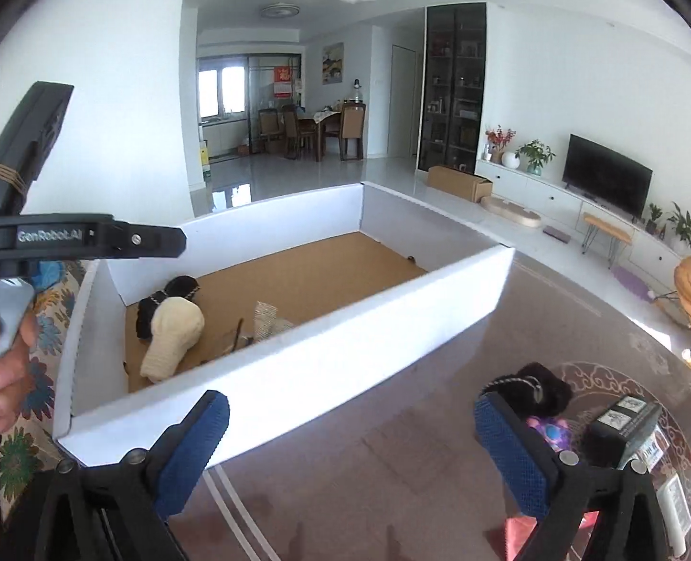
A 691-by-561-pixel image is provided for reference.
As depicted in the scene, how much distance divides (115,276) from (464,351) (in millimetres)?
460

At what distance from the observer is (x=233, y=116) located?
440.8cm

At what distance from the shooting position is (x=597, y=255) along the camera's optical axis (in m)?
1.861

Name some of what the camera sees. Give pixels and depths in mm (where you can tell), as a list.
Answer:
- purple toy (552, 430): 182 mm
- remote (674, 501)
- flowered cloth (43, 334)
- black case (623, 422)
- box (296, 357): 183 mm
- dark patterned table (392, 481): 180 mm

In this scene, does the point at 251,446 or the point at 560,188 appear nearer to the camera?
the point at 251,446

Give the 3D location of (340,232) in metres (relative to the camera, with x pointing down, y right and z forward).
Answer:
(-0.088, -0.010, 0.535)

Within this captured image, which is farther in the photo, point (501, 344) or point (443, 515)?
point (501, 344)

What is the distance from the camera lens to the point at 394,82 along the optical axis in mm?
3734

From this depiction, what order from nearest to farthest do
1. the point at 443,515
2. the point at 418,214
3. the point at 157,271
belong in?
the point at 443,515, the point at 157,271, the point at 418,214

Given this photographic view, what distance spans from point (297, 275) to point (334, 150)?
14.497 feet

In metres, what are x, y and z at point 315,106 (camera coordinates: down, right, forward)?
(-3.165, -0.545, 4.633)

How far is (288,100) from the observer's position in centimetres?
476.8

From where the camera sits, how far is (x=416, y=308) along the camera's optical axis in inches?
9.36

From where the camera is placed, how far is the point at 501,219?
2.289 meters

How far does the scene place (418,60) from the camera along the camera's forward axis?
3645 millimetres

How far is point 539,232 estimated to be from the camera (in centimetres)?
212.0

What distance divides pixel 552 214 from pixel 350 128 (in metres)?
2.960

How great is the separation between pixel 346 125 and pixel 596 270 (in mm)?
3602
